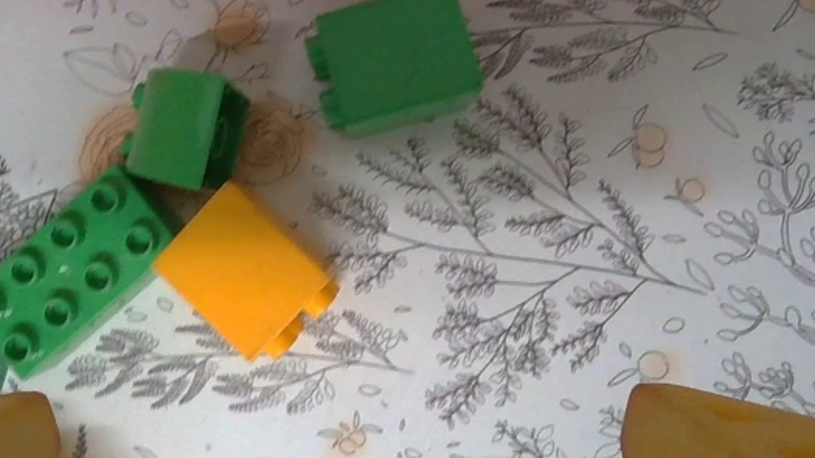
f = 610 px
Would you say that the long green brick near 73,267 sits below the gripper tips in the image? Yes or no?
no

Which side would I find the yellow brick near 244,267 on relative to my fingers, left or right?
left

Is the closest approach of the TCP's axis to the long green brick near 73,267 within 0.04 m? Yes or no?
no

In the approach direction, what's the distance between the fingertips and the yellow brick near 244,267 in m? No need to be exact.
0.07

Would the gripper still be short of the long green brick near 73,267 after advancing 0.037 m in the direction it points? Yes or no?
yes

